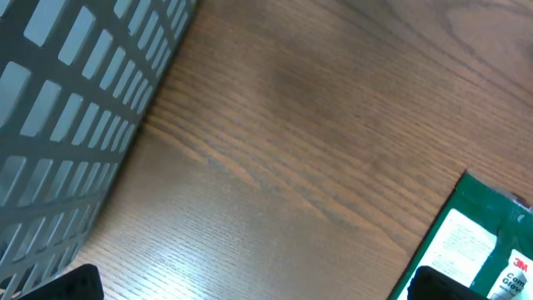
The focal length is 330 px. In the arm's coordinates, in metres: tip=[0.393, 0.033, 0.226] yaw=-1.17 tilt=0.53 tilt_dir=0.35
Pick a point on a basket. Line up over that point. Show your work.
Basket: at (26, 105)
Spot straight below the gripper: (243, 219)
Gap right in the picture ~ -0.093 m
Gap up in the picture ~ 0.061 m
Picture right, in the arm's axes = (cos(yaw), sin(yaw)) = (cos(-1.17), sin(-1.17)) = (0.390, -0.921)
Picture up, in the arm's axes = (-sin(yaw), cos(yaw)) = (0.921, 0.390)
Move = gap right * picture right + gap up * picture up = -0.093 * (0.390, -0.921) + 0.061 * (0.921, 0.390) = (0.020, 0.109) m
New position = tip + move = (0.393, 0.033) + (0.020, 0.109) = (0.413, 0.142) m
Length of the move = sqrt(0.020**2 + 0.109**2) = 0.111 m
Already lined up (within 0.02 m)? 0.111 >= 0.02, so no
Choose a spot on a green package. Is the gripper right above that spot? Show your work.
Green package: at (499, 260)
Spot straight below the gripper: (243, 219)
Gap right in the picture ~ 0.252 m
Gap up in the picture ~ -0.036 m
Picture right, in the arm's axes = (cos(yaw), sin(yaw)) = (cos(-1.17), sin(-1.17)) = (0.390, -0.921)
Picture up, in the arm's axes = (-sin(yaw), cos(yaw)) = (0.921, 0.390)
Move = gap right * picture right + gap up * picture up = 0.252 * (0.390, -0.921) + (-0.036) * (0.921, 0.390) = (0.065, -0.246) m
New position = tip + move = (0.393, 0.033) + (0.065, -0.246) = (0.458, -0.213) m
Length of the move = sqrt(0.065**2 + (-0.246)**2) = 0.254 m
Lined up (within 0.02 m)? 0.254 >= 0.02, so no
